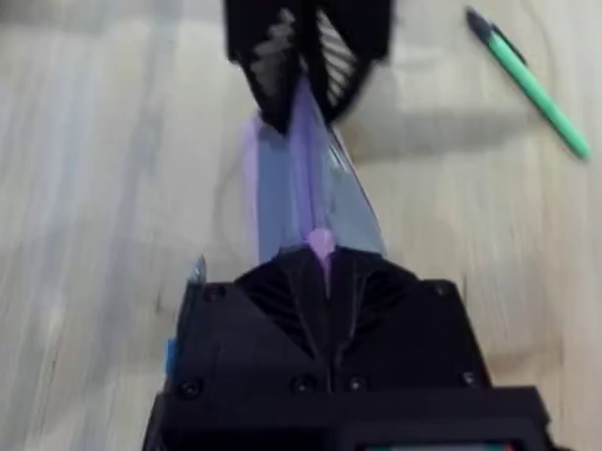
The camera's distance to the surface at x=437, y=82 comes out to 35.3 centimetres.
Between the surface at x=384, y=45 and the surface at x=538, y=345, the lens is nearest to the surface at x=384, y=45.
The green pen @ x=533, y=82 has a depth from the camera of 34.0 centimetres.
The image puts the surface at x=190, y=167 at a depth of 34.5 centimetres.
